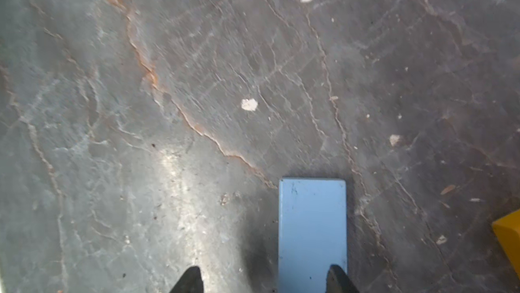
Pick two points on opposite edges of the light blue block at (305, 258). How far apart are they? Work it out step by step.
True size: about 2.9 cm
Edges: (278, 258), (347, 260)
Size in pixels = sqrt((347 - 278)^2 + (260 - 258)^2) = 69 px
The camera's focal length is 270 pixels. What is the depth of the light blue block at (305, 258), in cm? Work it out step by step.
Depth = focal length * true size / size in pixels = 270 * 2.9 / 69 = 11.3 cm
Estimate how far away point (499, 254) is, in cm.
11.9
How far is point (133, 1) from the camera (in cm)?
14.7
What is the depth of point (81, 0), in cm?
15.0
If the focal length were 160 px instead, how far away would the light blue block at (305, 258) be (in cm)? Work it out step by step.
Depth = focal length * true size / size in pixels = 160 * 2.9 / 69 = 6.7 cm
